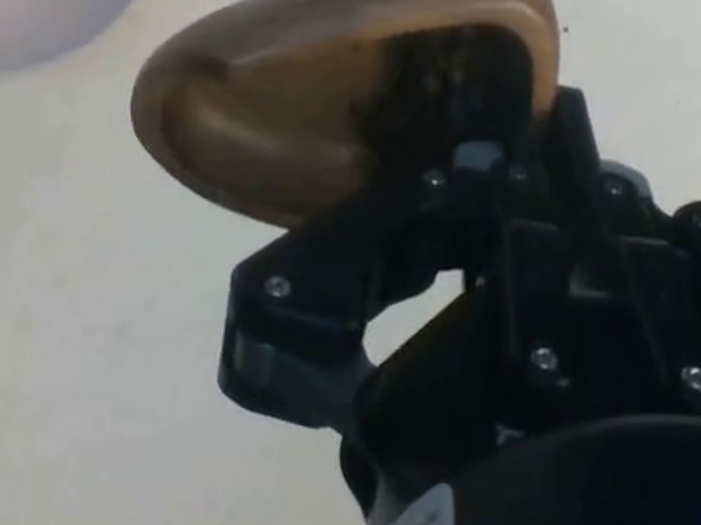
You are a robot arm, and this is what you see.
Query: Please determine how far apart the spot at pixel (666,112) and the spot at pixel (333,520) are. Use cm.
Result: That's roughly 32.0 cm.
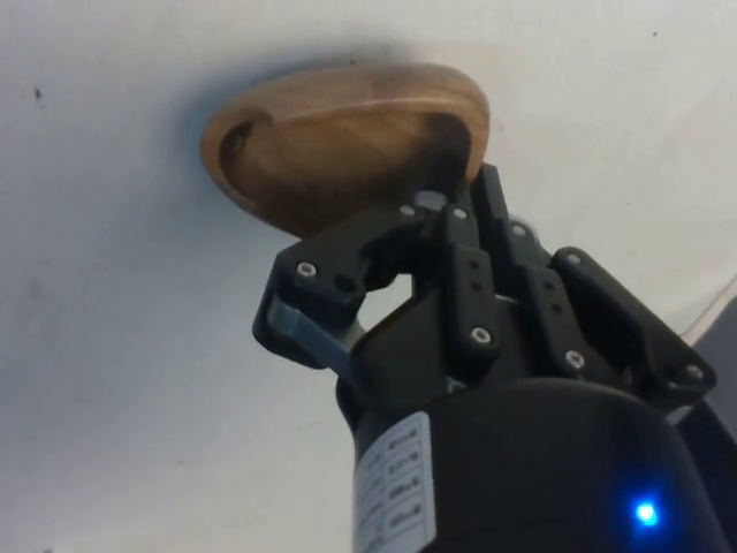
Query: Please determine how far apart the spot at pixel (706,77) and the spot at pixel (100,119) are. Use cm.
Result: That's roughly 25.5 cm.
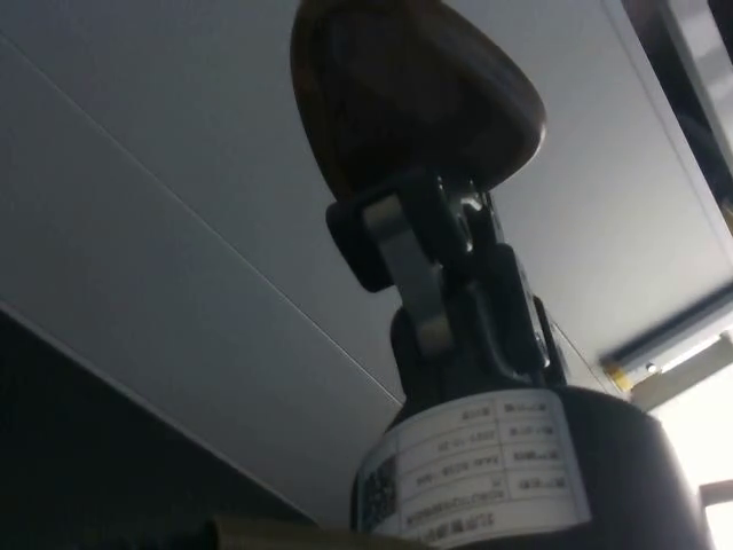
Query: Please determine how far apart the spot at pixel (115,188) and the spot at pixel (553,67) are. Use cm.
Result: That's roughly 81.7 cm.
